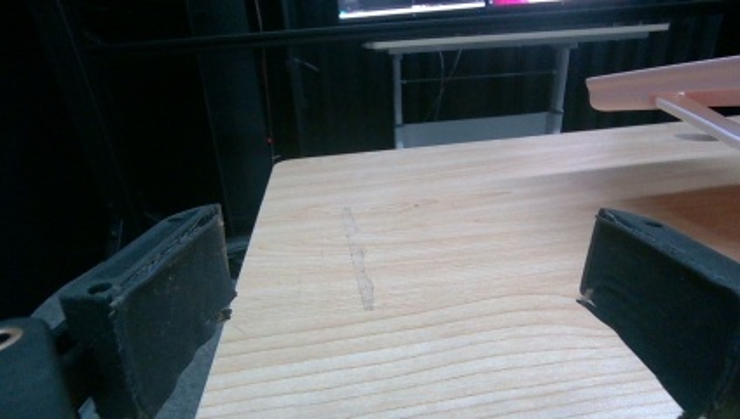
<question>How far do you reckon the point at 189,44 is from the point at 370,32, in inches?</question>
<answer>13.7 in or so.</answer>
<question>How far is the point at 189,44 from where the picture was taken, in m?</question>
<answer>Close to 0.721 m.</answer>
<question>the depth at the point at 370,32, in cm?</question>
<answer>73.0 cm.</answer>
